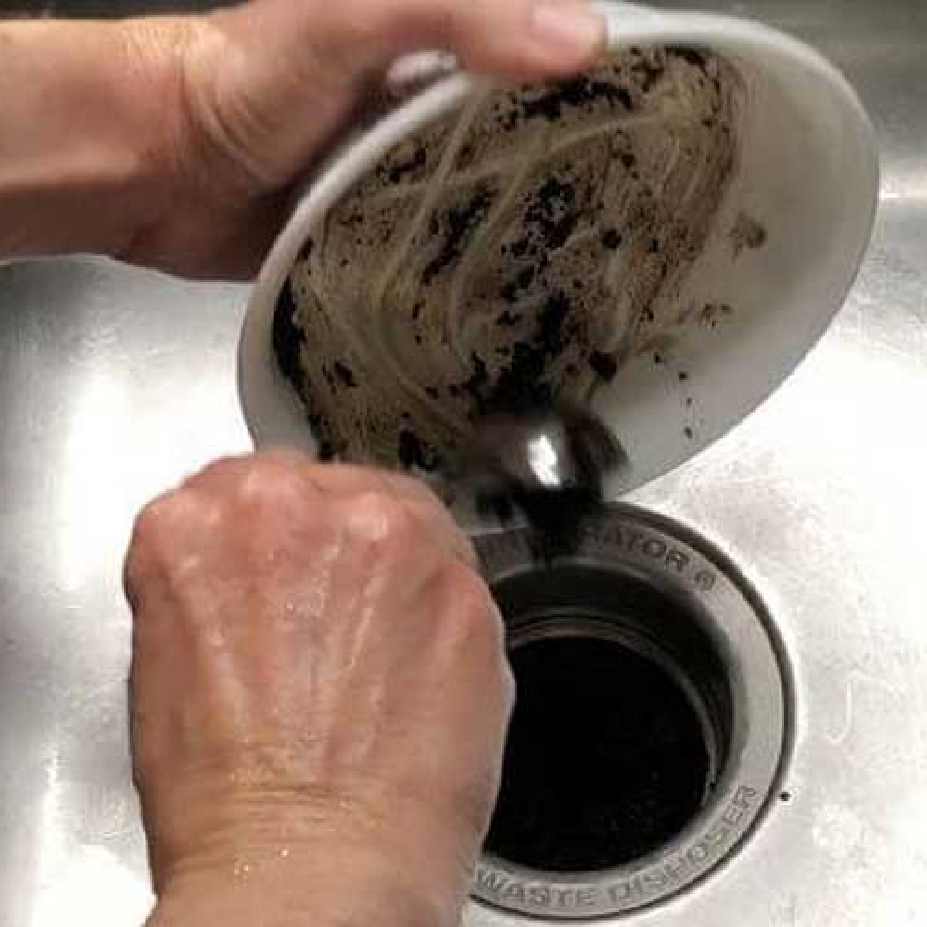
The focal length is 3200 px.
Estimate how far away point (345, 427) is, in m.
0.774
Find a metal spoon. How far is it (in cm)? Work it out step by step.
Position in the image: (540, 469)
Edges: (455, 468), (625, 466)
Apparent size = sqrt((625 - 455)^2 + (468 - 466)^2) = 170 px
True size: about 4.3 cm
Depth = focal length * true size / apparent size = 3200 * 4.3 / 170 = 80.9 cm
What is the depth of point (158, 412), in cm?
89.8
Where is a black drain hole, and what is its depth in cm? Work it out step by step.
Position in the image: (605, 720)
Edges: (590, 868), (616, 571)
Apparent size = sqrt((616 - 590)^2 + (868 - 571)^2) = 298 px
True size: about 8.2 cm
Depth = focal length * true size / apparent size = 3200 * 8.2 / 298 = 88.1 cm
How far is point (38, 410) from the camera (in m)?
0.897
